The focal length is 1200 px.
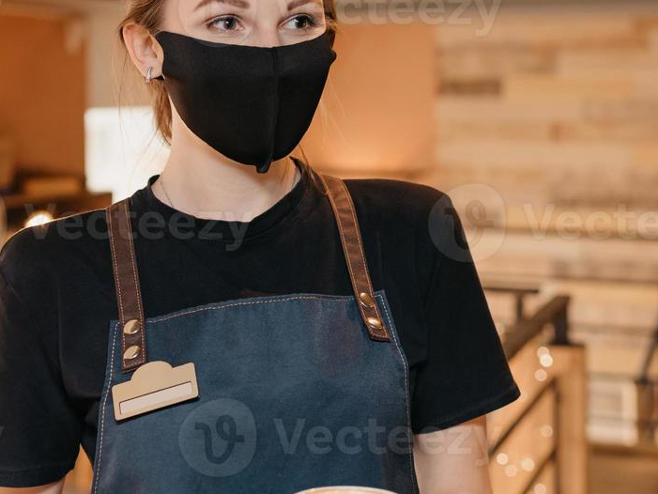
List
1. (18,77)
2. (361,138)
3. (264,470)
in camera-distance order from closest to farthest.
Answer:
(264,470)
(18,77)
(361,138)

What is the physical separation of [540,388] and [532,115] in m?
4.66

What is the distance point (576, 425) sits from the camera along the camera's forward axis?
11.9ft

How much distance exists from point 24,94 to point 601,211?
3.68 metres

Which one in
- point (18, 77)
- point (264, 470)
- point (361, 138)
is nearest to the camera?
point (264, 470)

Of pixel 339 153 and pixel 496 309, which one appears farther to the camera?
pixel 339 153

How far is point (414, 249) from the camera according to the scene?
1.24 meters

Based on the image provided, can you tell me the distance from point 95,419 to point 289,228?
276 millimetres

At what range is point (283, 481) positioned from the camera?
1161 mm

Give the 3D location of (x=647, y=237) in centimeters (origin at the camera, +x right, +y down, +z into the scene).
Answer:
(170, -5, 648)

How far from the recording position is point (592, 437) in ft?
23.8

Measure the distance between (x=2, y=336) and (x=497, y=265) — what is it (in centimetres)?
694

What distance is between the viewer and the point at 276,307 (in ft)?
3.93

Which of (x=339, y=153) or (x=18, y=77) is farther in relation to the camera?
(x=339, y=153)

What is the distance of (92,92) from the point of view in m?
7.72

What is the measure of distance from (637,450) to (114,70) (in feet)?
15.2

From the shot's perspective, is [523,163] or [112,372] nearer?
[112,372]

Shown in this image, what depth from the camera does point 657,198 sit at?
7530 mm

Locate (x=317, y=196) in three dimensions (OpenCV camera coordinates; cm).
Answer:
(-1, -5, 127)

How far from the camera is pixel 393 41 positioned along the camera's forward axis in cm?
839

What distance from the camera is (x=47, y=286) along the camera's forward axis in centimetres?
116

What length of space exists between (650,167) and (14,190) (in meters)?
3.93

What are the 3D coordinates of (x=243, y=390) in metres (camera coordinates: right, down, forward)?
(-0.08, 0.14, 1.18)
